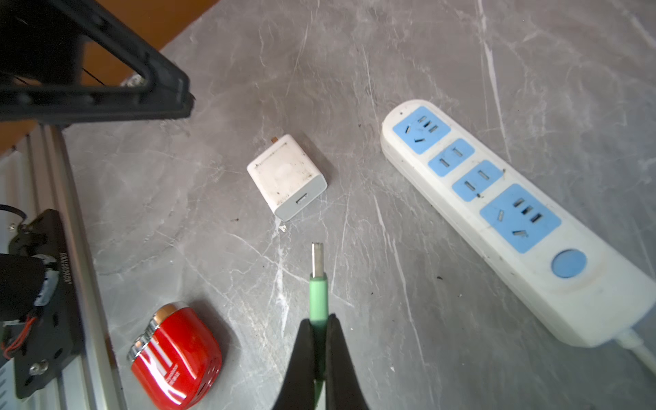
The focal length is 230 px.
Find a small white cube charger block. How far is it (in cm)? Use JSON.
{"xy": [290, 181], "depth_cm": 20.1}
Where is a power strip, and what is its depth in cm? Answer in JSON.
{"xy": [577, 284], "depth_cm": 13.3}
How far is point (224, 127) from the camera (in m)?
0.289
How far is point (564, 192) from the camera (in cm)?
17.5
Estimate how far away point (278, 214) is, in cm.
20.4
